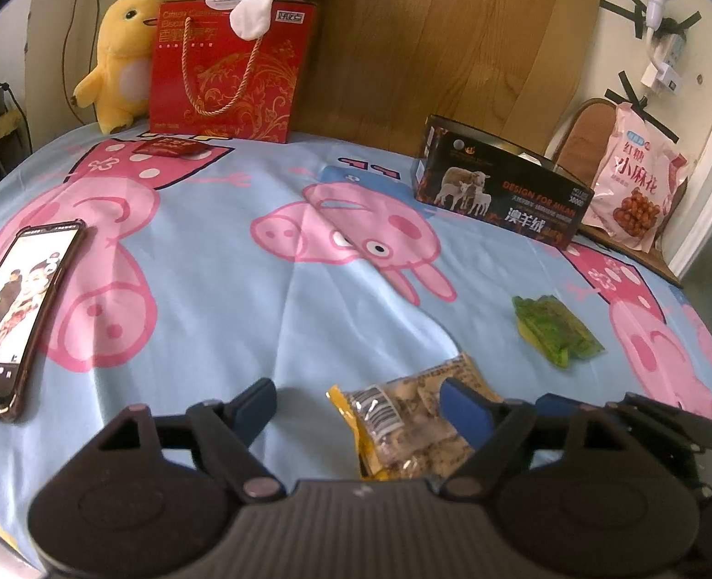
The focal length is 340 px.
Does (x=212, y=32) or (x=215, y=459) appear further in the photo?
(x=212, y=32)

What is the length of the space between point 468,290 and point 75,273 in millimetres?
281

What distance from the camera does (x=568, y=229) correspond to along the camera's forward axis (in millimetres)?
344

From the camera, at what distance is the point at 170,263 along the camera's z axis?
0.20 metres

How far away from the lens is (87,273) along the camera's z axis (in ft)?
0.56

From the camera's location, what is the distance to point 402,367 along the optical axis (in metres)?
0.18

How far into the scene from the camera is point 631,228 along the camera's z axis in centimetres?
44.6

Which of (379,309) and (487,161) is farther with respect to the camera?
(487,161)

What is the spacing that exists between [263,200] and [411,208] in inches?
5.67

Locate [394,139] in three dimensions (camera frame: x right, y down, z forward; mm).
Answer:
(61, -241, 509)

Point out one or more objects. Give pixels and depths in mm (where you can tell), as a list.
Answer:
- clear yellow-edged snack packet [411, 426]
- light-blue cartoon-pig sheet [244, 311]: 185 mm

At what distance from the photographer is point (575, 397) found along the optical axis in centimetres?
19.0

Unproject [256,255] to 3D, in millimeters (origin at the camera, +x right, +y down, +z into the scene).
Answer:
(-66, -23, 222)

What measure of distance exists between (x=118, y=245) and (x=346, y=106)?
0.41m

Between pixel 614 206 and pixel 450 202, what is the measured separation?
350mm

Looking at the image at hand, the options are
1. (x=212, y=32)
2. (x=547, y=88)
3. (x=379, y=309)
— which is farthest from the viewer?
(x=547, y=88)

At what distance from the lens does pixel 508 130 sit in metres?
0.49

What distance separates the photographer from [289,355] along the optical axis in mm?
172
